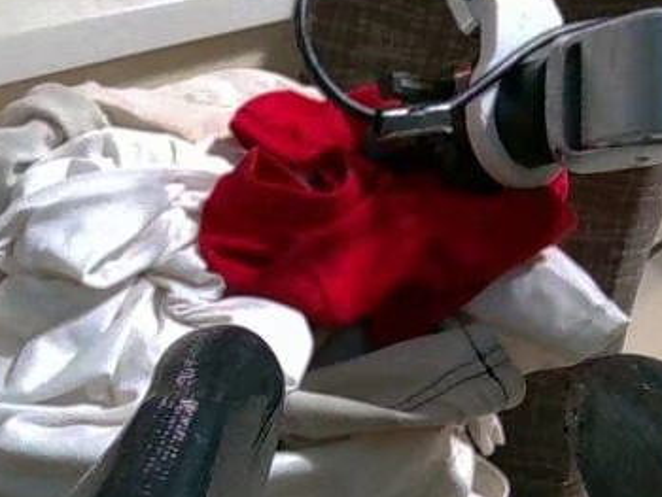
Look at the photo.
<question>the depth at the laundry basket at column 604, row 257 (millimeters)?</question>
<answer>~549 mm</answer>
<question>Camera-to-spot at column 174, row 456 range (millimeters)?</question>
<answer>~68 mm</answer>
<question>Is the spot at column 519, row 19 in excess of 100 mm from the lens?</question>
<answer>yes</answer>
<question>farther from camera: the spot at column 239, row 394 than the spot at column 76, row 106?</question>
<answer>no</answer>
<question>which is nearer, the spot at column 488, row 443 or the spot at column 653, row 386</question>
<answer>the spot at column 653, row 386</answer>
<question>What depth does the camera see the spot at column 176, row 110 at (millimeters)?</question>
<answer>~453 mm</answer>
